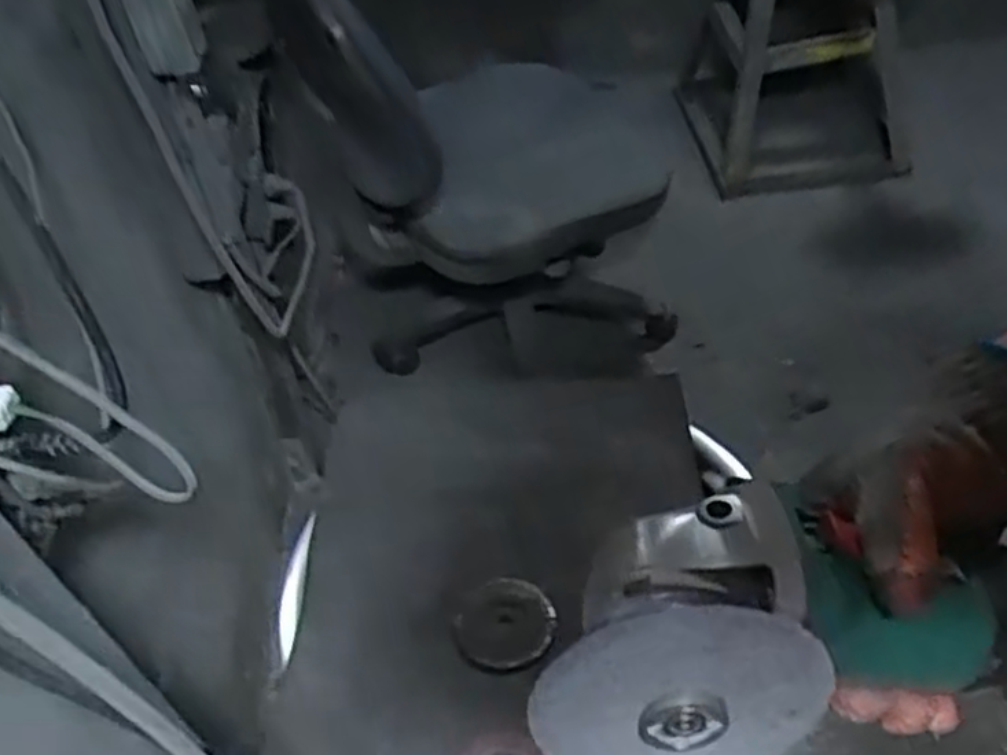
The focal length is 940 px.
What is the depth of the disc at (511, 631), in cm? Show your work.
Endpoints: (452, 625), (558, 625)
Physical size: about 10.1 cm
Size in the image = 558 - 452 = 106 px
Distance = focal length * physical size / size in the image = 940 * 10.1 / 106 = 89.6 cm
